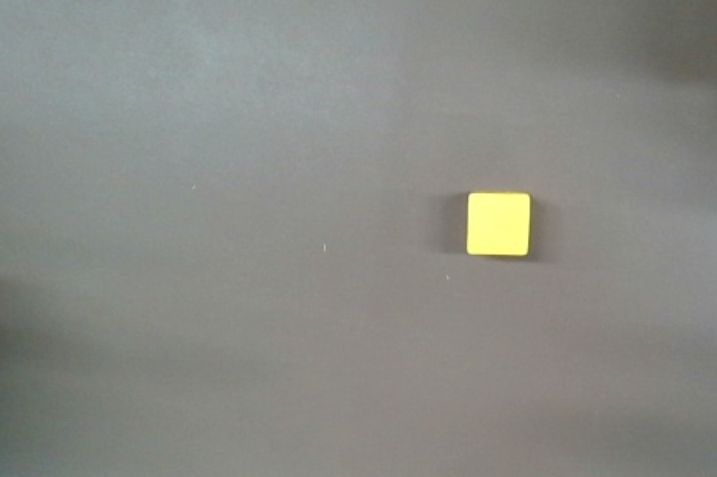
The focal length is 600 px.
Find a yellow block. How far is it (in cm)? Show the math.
Location: (496, 215)
Edge pixels: (498, 192), (498, 255)
Size in the image = 255 - 192 = 63 px
True size ≈ 5.0 cm
Distance = focal length × true size / size in the image = 600 × 5.0 / 63 = 47.6 cm
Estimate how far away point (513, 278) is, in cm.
54.2
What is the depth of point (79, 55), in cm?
52.0
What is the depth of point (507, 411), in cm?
57.2
